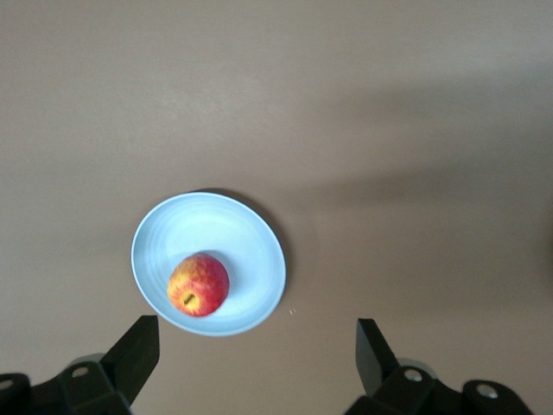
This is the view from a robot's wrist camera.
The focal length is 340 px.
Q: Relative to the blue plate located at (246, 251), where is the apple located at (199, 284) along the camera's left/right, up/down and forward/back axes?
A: Left 50mm, down 33mm, back 49mm.
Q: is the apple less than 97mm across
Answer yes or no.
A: Yes.
